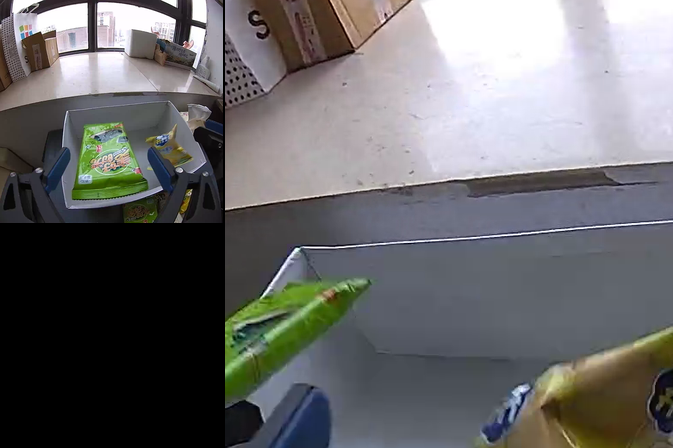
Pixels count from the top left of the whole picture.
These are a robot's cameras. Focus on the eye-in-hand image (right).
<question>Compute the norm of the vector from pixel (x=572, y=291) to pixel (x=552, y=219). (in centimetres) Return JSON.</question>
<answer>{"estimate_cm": 4.7}</answer>
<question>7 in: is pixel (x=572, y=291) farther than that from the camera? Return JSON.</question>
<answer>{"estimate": true}</answer>
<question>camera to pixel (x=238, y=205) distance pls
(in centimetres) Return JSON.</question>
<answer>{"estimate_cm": 43.5}</answer>
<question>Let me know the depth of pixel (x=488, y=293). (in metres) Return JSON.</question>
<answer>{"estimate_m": 0.316}</answer>
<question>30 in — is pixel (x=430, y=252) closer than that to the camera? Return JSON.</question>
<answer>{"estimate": true}</answer>
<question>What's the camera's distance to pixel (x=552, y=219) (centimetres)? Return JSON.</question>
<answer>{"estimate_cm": 31.3}</answer>
